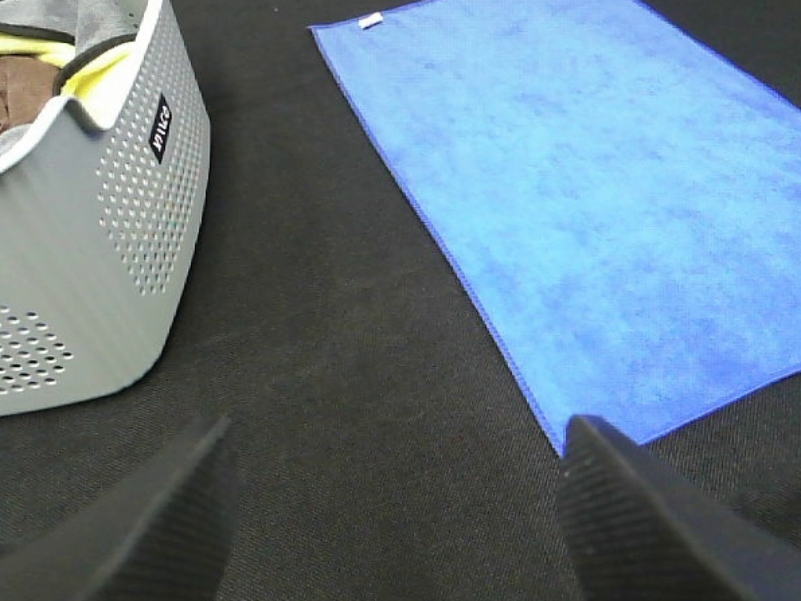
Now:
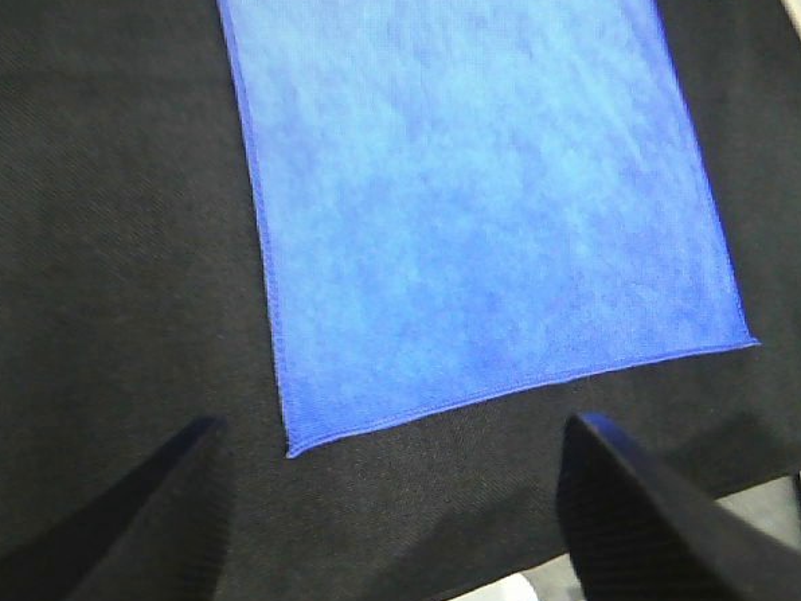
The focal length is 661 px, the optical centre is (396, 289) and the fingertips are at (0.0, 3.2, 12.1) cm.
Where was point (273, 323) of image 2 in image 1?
[524, 390]
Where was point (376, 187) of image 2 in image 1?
[568, 281]
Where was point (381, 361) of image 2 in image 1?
[622, 394]
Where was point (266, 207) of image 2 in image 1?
[492, 320]
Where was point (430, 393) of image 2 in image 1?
[679, 407]
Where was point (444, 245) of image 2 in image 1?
[642, 300]
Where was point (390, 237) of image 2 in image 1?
[593, 309]
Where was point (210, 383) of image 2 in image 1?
[493, 440]
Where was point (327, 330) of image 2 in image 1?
[568, 383]
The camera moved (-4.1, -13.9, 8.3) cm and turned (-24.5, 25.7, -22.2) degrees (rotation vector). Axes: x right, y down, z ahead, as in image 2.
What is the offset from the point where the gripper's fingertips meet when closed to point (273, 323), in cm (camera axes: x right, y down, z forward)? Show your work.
In image 1: (524, 390)
Lens distortion: small
With the camera's turn undone = (524, 390) rotated by (24.5, -25.7, 22.2) degrees = (232, 86)
Disparity in y = 86 - 323 = -237 px
Pixels from centre = 86 - 289 = -203 px
Depth = (focal length × move down - pixels from centre × move ahead) / disparity = (661 × (-13.9) - (-203) × 8.3) / (-237) = (-9187.9 - (-1684.9)) / (-237) = -7503 / (-237) = 31.7 cm
Right of the camera = (x - centre x) × depth / focal length = (273 - 396) × 31.7 / 661 = -5.9 cm
Down from the camera = (y - centre y) × depth / focal length = (323 - 289) × 31.7 / 661 = 1.6 cm
From the fingertips = (right, down, depth) - fingertips = (-5.9, 1.6, 31.7) - (0.0, 3.2, 12.1) = (-5.9, -1.6, 19.6) cm
If I closed now, would that point be between the fingertips? no
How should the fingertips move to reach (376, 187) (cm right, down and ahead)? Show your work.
In image 1: (568, 281)
Lens distortion: small
With the camera's turn undone = (568, 281) rotated by (24.5, -25.7, 22.2) degrees = (320, -3)
Disparity in y = -3 - 187 = -190 px
Pixels from centre = -3 - 289 = -292 px
Depth = (focal length × move down - pixels from centre × move ahead) / disparity = (661 × (-13.9) - (-292) × 8.3) / (-190) = (-9187.9 - (-2423.6)) / (-190) = -6764.3 / (-190) = 35.6 cm
Right of the camera = (x - centre x) × depth / focal length = (376 - 396) × 35.6 / 661 = -1.1 cm
Down from the camera = (y - centre y) × depth / focal length = (187 - 289) × 35.6 / 661 = -5.5 cm
From the fingertips = (right, down, depth) - fingertips = (-1.1, -5.5, 35.6) - (0.0, 3.2, 12.1) = (-1.1, -8.7, 23.5) cm
If I closed now, would that point be between the fingertips? no
